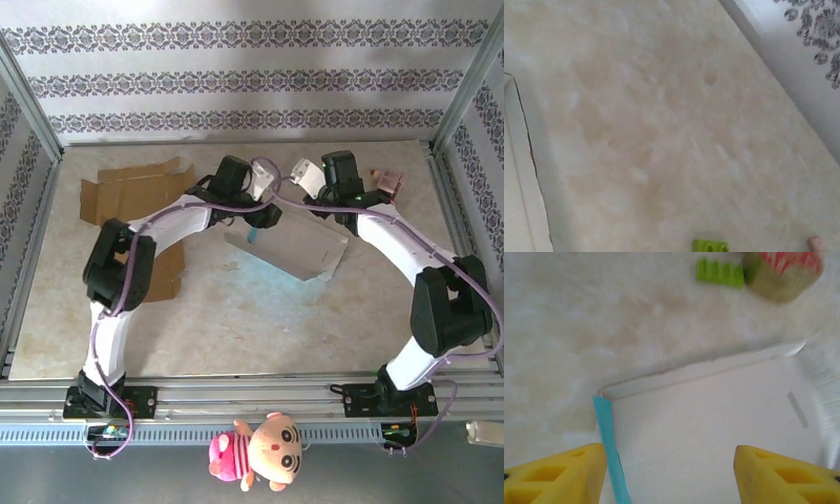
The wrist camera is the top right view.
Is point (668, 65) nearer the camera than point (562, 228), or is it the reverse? I'd say point (562, 228).
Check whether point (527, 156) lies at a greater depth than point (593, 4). no
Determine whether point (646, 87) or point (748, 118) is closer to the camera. The closer one is point (646, 87).
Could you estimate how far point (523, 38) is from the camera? About 0.26 m from the camera.
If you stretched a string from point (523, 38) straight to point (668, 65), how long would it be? ~0.13 m
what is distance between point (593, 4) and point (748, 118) It's about 0.19 m.
